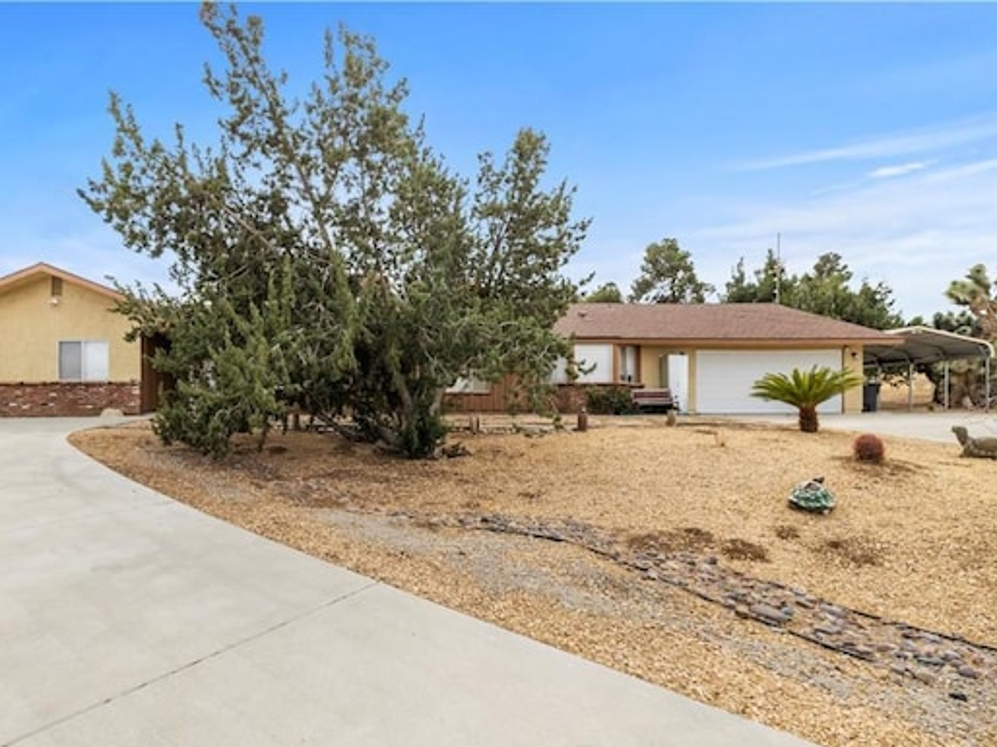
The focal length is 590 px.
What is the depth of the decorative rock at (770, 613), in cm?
386.7
